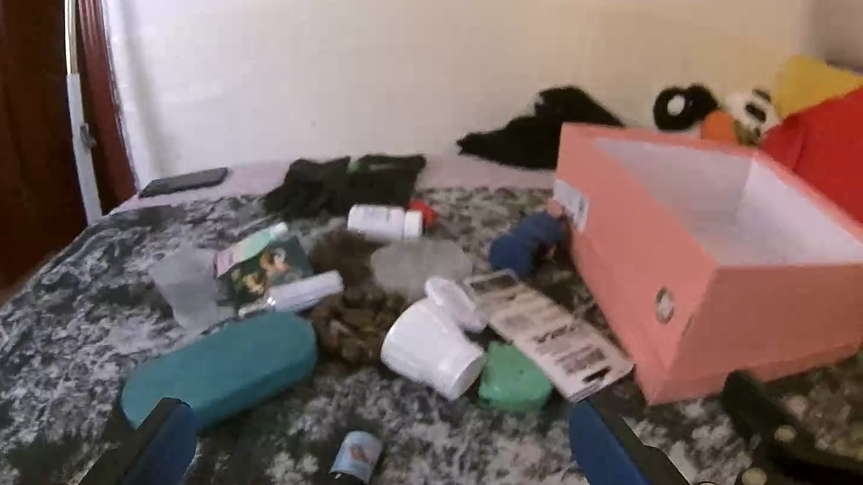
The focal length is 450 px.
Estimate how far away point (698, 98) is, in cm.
56.7
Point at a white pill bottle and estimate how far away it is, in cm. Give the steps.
Location: (386, 222)
Opposite edges: (347, 221), (422, 226)
Apparent span = √((422 - 347)² + (226 - 221)²) = 75 px
Real span ≈ 8.2 cm
Distance = focal length · real span / apparent span = 450 · 8.2 / 75 = 49.2 cm
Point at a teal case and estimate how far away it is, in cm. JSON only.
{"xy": [221, 368], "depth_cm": 28.9}
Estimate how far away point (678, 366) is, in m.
0.263
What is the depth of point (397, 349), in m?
0.307
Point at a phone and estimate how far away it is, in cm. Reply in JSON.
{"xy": [186, 181], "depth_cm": 72.7}
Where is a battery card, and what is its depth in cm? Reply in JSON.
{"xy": [553, 335], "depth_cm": 33.5}
